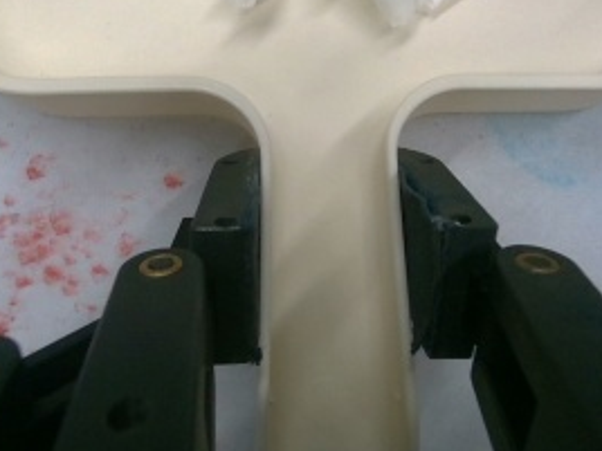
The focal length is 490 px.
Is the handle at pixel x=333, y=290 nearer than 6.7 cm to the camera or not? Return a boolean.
false

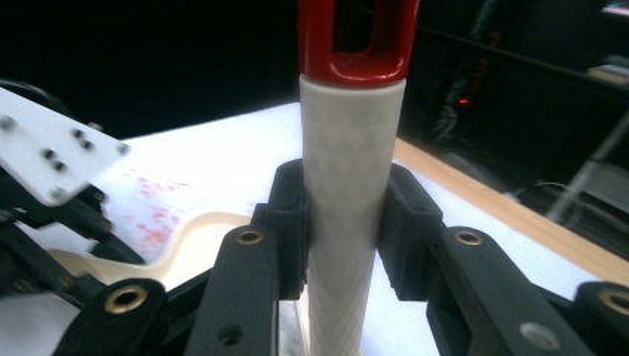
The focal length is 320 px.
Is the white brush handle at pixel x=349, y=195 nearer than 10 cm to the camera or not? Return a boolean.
true

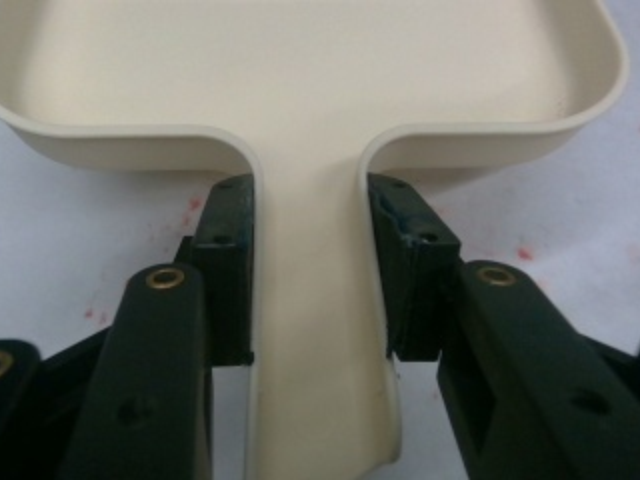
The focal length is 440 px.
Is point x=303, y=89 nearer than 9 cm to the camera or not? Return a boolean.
false

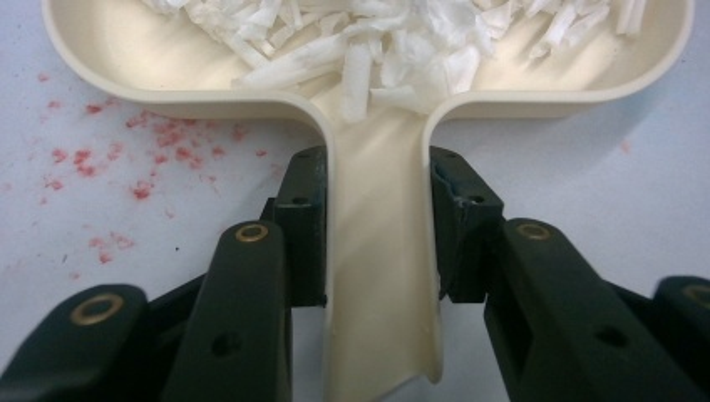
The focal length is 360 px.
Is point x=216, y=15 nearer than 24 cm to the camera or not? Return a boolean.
true

